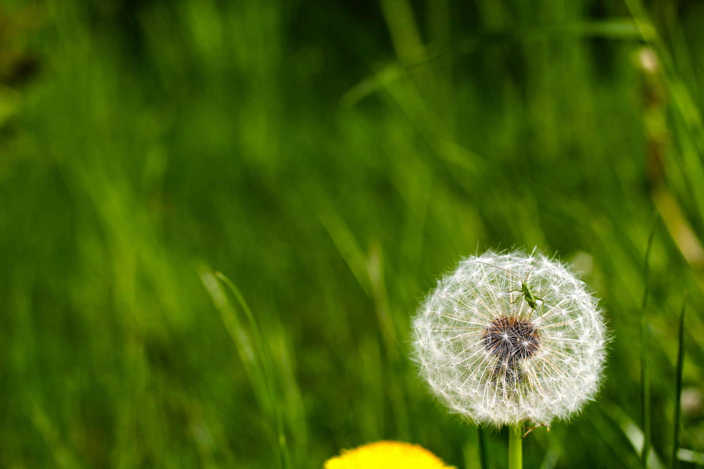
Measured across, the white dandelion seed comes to 1.8 inches.
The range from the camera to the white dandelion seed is 7.6 inches.
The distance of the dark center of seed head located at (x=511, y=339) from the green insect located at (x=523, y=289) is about 0.6 inches.
